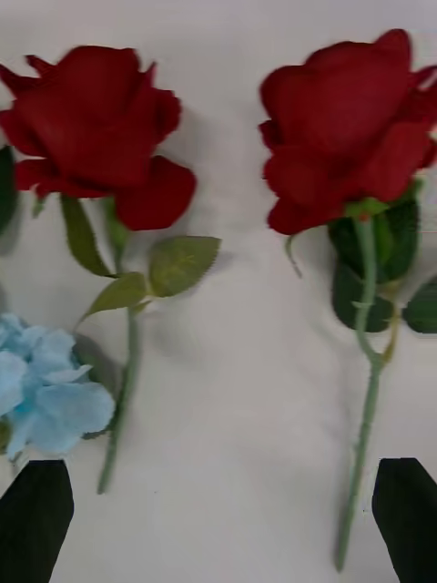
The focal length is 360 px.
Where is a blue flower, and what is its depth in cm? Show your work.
Pixel: (43, 392)
Edge pixels: (57, 331), (57, 453)
Size in the image = 453 - 331 = 122 px
True size ~ 7.8 cm
Depth = focal length * true size / size in the image = 360 * 7.8 / 122 = 23.0 cm
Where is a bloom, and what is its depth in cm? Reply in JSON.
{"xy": [88, 122], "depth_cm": 15.6}
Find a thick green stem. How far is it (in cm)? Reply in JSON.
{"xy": [364, 231], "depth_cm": 16.0}
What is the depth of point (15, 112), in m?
0.163
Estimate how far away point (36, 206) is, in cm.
18.1
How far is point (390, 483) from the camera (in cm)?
9.2
